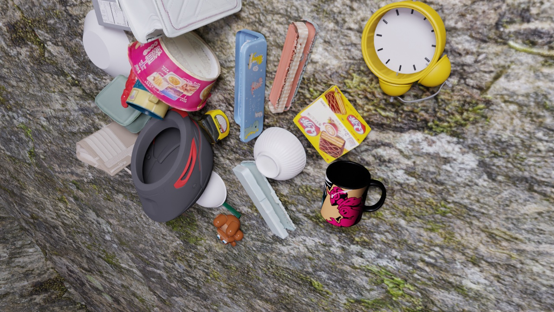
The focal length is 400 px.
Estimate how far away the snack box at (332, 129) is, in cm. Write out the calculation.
Opposite edges: (312, 101), (351, 149)
Real size ~ 11.0 cm
Size in pixels = sqrt((351 - 312)**2 + (149 - 101)**2) = 62 px
Depth = focal length * real size / size in pixels = 400 * 11.0 / 62 = 71.0 cm
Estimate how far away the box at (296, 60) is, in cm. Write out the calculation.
Opposite edges: (306, 19), (279, 112)
Real size ~ 17.4 cm
Size in pixels = sqrt((306 - 279)**2 + (112 - 19)**2) = 97 px
Depth = focal length * real size / size in pixels = 400 * 17.4 / 97 = 71.8 cm
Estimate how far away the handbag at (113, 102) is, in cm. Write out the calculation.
Opposite edges: (106, 86), (144, 125)
Real size ~ 13.6 cm
Size in pixels = sqrt((144 - 106)**2 + (125 - 86)**2) = 54 px
Depth = focal length * real size / size in pixels = 400 * 13.6 / 54 = 100.7 cm
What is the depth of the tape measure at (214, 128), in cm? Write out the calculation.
Opposite edges: (207, 111), (224, 137)
Real size ~ 6.9 cm
Size in pixels = sqrt((224 - 207)**2 + (137 - 111)**2) = 31 px
Depth = focal length * real size / size in pixels = 400 * 6.9 / 31 = 89.0 cm
